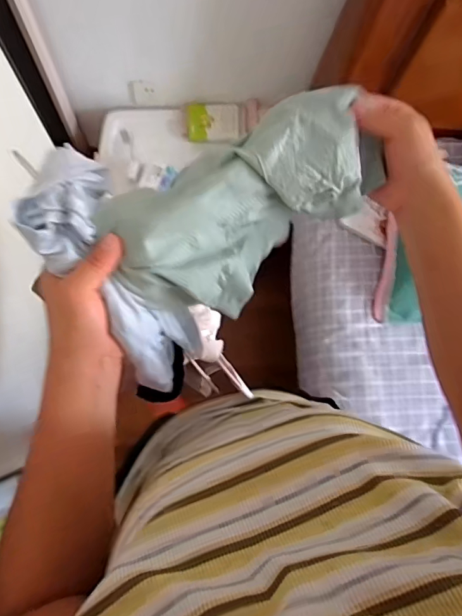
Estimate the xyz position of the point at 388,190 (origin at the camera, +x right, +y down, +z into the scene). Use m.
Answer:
(0.149, -0.111, 0.414)

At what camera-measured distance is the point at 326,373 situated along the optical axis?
103.6 cm

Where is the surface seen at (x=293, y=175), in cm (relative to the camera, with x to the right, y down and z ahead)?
(5.1, -10.8, 35.9)

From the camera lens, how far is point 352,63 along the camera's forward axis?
0.92 metres

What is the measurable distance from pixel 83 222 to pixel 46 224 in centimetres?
2.6

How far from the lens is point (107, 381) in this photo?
36.1 centimetres

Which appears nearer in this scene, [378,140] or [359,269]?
[378,140]

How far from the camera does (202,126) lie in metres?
1.24

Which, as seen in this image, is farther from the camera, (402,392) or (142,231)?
(402,392)

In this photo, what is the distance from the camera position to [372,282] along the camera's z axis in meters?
1.06

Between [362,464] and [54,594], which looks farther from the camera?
[54,594]

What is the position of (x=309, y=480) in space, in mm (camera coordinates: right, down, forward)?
(49, 108, 275)

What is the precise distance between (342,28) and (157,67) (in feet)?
1.65

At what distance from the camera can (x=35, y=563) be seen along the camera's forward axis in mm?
340

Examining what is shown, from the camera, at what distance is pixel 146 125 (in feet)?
4.30

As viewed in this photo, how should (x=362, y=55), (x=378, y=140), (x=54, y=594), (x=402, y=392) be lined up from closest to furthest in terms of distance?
(x=54, y=594) → (x=378, y=140) → (x=362, y=55) → (x=402, y=392)

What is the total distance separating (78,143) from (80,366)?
1.24 m

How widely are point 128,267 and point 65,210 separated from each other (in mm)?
61

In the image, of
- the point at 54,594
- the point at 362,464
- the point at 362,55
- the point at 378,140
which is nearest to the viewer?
the point at 362,464

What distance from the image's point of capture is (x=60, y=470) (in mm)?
347

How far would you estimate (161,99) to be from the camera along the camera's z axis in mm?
1262

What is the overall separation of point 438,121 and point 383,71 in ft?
1.11

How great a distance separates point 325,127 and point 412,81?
92.0 centimetres
